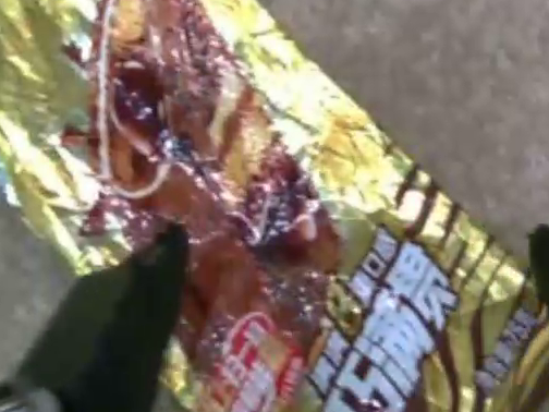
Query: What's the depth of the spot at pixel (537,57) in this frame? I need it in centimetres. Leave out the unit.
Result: 15.8
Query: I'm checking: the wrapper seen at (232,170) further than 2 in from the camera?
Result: yes
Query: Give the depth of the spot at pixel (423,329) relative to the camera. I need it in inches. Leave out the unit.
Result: 4.5
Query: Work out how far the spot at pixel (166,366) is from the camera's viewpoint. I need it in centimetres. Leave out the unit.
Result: 12.2
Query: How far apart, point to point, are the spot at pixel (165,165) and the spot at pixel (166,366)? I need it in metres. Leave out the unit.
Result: 0.035
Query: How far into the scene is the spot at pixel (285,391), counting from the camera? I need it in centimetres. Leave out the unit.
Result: 11.5
